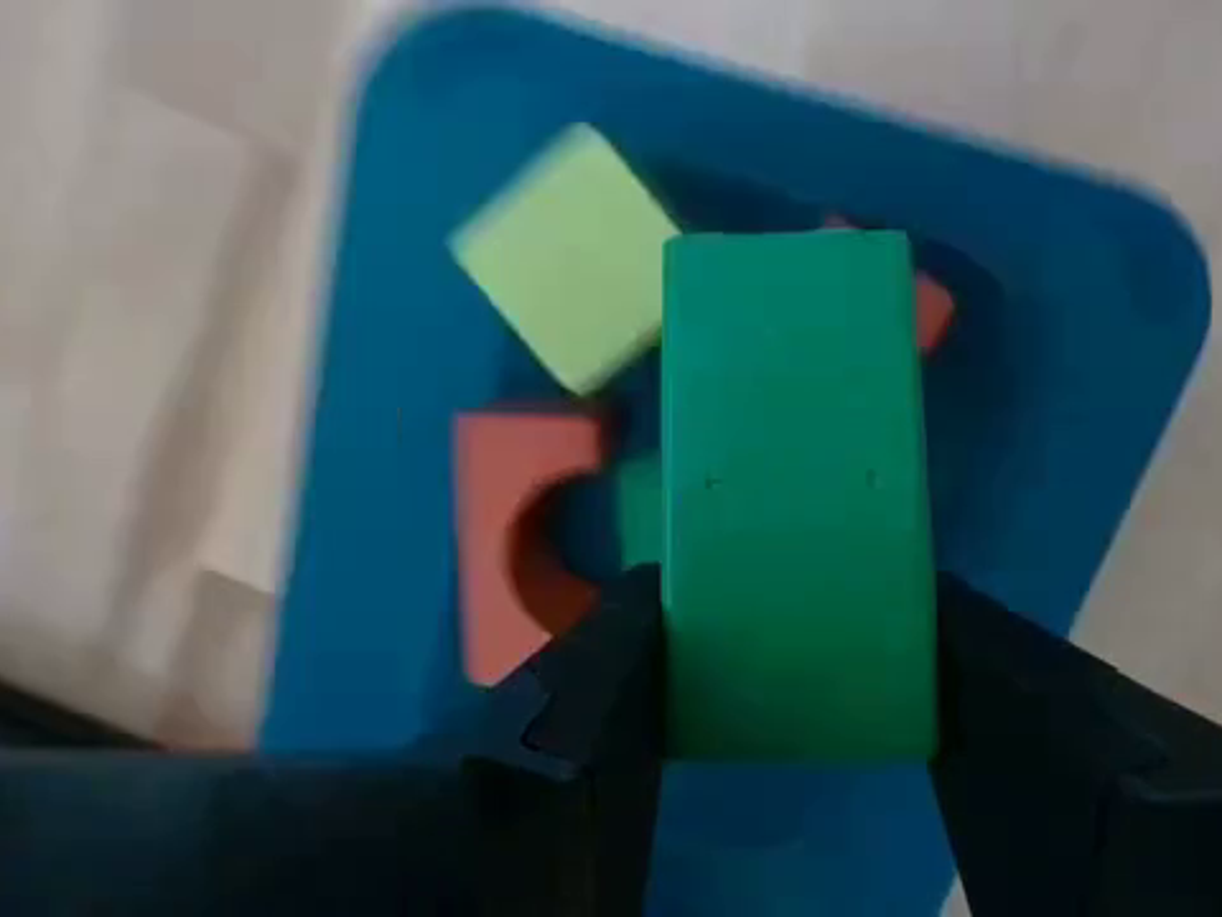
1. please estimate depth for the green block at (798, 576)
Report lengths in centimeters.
roughly 8.7 centimeters
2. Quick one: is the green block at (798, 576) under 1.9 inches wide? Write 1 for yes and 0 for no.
1
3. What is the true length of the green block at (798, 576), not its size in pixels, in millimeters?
roughly 57 millimeters
